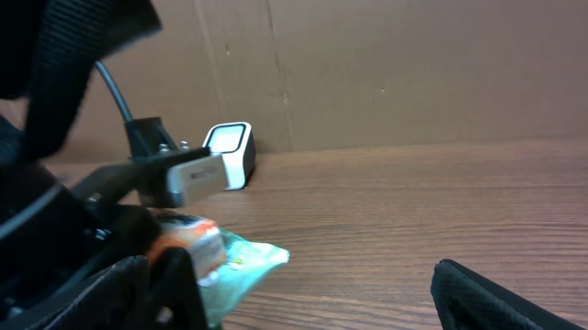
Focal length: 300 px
Question: If I'm looking through this camera, how far away is the point at x=457, y=255? (Unit: inches) No need to be exact. Reply in plain English.
Answer: The point at x=457, y=255 sits about 13 in away.

Question: How far is the point at x=222, y=199 from me, looking through this camera? (Unit: inches) No need to be exact. Reply in plain English.
Answer: Roughly 20 in.

Question: From where this photo was taken, how far away is the point at x=185, y=82? (Unit: inches) No need to be exact. Reply in plain English.
Answer: The camera is 25 in from the point at x=185, y=82.

Question: camera distance: the point at x=519, y=85 less than the point at x=163, y=60? Reply YES or NO.
Answer: YES

